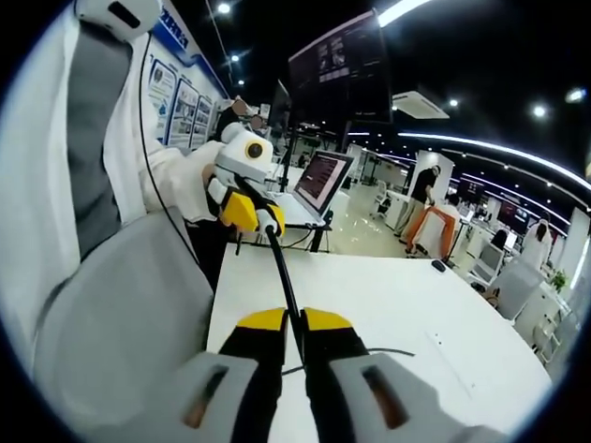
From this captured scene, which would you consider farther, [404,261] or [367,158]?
[367,158]

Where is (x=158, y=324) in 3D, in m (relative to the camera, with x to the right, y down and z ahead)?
(-0.222, 0.167, 0.231)

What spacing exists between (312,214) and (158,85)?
7.510ft

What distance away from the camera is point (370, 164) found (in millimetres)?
5597

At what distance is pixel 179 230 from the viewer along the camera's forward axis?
0.357 meters

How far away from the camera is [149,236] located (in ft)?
0.867

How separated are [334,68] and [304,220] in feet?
1.765

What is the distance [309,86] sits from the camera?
68.2cm

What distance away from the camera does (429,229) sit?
2311 millimetres

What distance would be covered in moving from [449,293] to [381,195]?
4290mm

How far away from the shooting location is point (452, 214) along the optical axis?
6.933 feet

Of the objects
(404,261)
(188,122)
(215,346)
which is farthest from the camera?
(188,122)

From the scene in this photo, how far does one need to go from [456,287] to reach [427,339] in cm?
51.0

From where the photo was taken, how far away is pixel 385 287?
629 mm

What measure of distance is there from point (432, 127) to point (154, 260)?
5.414 m

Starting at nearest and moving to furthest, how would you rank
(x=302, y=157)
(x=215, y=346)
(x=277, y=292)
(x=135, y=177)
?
(x=135, y=177), (x=215, y=346), (x=277, y=292), (x=302, y=157)

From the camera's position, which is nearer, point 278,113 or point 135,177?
point 135,177

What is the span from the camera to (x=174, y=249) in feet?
1.088

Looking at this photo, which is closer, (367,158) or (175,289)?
(175,289)

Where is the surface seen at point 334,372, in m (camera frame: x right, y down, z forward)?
(0.013, 0.049, 0.050)

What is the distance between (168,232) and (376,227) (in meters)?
4.294

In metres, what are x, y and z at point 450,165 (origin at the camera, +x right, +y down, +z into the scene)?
(4.803, -1.750, 4.587)

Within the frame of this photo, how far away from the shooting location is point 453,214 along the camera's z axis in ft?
6.941
